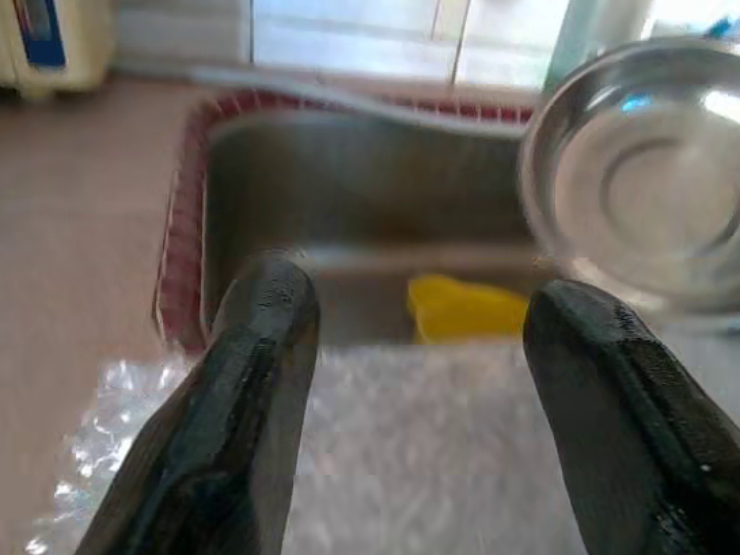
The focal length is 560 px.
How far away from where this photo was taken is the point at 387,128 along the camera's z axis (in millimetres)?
436

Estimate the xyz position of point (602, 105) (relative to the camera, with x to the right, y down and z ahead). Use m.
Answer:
(0.132, -0.098, 0.307)

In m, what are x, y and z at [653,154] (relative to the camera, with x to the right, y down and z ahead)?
(0.158, -0.069, 0.300)

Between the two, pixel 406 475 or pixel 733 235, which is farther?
pixel 733 235

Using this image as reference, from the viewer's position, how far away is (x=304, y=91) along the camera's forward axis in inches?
16.55

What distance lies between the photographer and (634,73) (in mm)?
300

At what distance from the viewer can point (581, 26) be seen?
1.560 ft

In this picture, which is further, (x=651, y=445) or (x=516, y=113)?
(x=516, y=113)

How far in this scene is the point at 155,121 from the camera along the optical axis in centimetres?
34.1

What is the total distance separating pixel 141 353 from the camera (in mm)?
184

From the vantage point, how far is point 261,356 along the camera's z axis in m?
0.070

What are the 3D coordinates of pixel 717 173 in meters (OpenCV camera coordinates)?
(0.188, -0.057, 0.291)

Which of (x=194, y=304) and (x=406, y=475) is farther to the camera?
(x=194, y=304)

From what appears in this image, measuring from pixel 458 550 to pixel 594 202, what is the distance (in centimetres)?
23.0

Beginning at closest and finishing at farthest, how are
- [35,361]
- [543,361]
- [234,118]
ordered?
[543,361], [35,361], [234,118]

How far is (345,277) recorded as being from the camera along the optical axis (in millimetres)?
467

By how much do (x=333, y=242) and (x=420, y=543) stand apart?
1.224ft

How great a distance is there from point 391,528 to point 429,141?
1.235 feet

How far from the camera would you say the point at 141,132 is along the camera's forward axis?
1.066 ft

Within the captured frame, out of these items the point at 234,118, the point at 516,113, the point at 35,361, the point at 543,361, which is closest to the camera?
the point at 543,361

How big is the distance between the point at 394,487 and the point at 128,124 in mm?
295

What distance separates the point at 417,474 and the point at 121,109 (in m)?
0.318

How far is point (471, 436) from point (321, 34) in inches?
17.03
